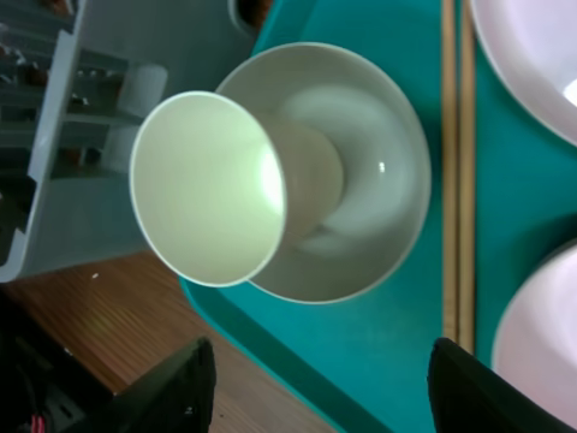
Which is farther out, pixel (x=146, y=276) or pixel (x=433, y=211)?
pixel (x=146, y=276)
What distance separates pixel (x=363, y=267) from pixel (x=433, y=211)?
4.8 cm
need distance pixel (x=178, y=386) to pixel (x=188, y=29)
17.7 cm
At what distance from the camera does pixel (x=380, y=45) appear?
19.7 cm
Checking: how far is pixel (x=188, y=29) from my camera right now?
19.7 cm
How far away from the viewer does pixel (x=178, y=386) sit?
7.5 cm
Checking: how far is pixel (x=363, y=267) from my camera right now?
19.1 cm
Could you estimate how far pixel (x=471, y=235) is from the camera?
19.0 cm
